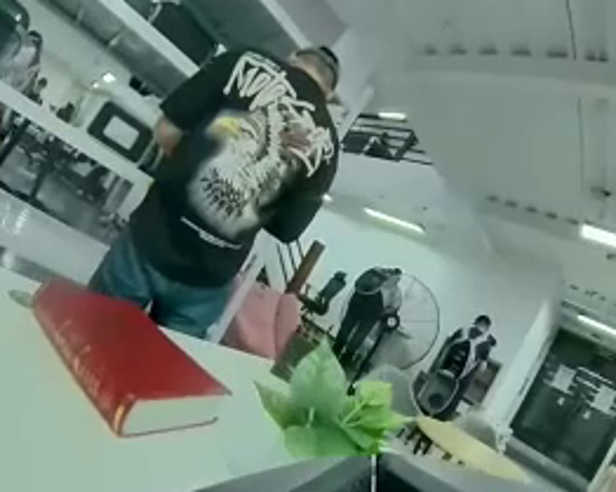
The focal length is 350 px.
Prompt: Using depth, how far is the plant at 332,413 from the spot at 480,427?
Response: Around 2.09 m.

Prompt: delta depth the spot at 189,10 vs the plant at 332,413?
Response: Roughly 0.97 m.

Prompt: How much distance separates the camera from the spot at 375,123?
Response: Its depth is about 6.17 m.

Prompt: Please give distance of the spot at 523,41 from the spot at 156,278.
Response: I get 2.43 m.

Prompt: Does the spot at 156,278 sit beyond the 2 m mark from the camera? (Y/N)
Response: N

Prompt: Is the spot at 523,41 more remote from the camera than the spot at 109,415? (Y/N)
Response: Y

